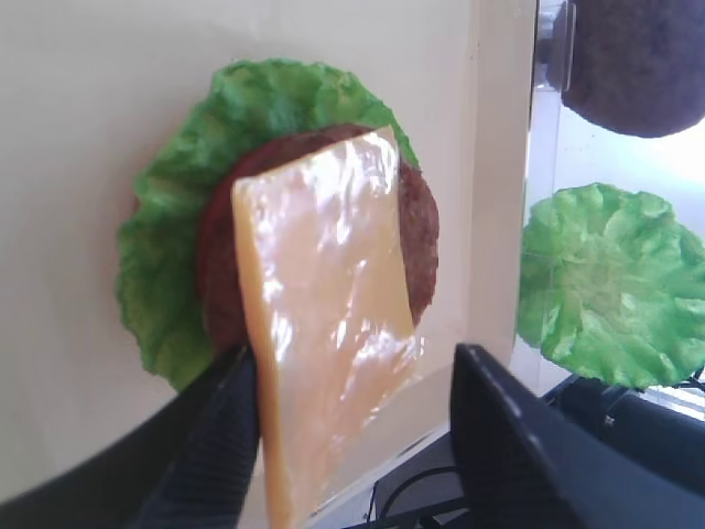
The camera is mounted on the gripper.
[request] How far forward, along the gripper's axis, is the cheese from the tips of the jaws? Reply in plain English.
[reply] Still 12 millimeters.
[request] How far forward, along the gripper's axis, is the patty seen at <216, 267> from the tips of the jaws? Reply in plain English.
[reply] Still 30 millimeters.
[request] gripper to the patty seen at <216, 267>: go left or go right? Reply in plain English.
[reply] Left, judging by the image.
